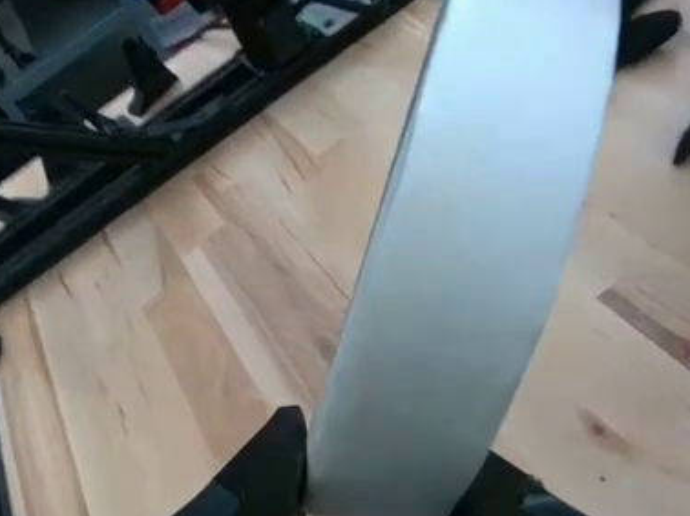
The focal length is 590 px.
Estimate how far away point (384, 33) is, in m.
0.506
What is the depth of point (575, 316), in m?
0.310
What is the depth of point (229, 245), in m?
0.447
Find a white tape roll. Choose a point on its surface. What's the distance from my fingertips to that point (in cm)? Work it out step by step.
Where the fingertips would meet: at (353, 424), depth ~ 10.9 cm
White tape roll: at (471, 237), depth ~ 6.0 cm
Ahead = object depth - fingertip depth = 6.0 - 10.9 = -4.9 cm
Right of the fingertips ~ 0.7 cm
Down from the fingertips ~ -2.7 cm
Total distance = sqrt(ahead**2 + right**2 + down**2) = sqrt((-4.9)**2 + 0.7**2 + (-2.7)**2) = 5.6 cm
